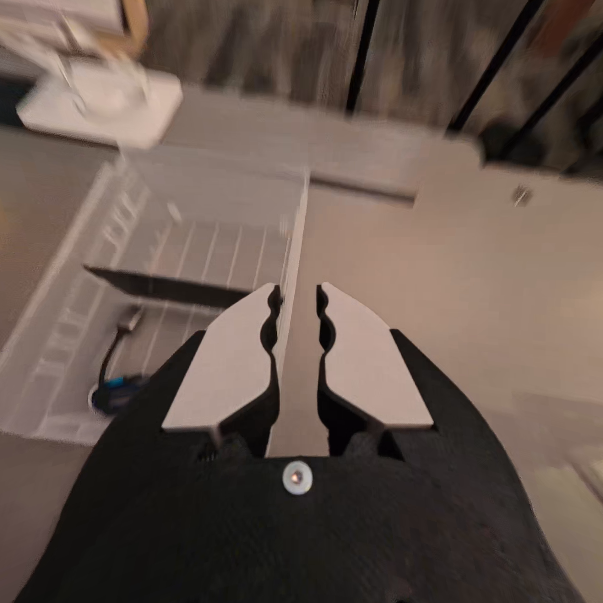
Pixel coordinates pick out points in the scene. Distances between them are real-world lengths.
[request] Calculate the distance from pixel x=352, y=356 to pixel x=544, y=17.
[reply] 3099 mm
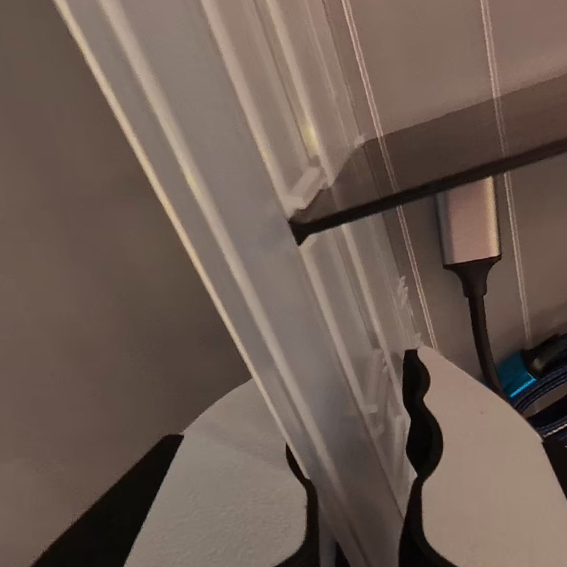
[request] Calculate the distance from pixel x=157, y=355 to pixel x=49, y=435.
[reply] 82 mm
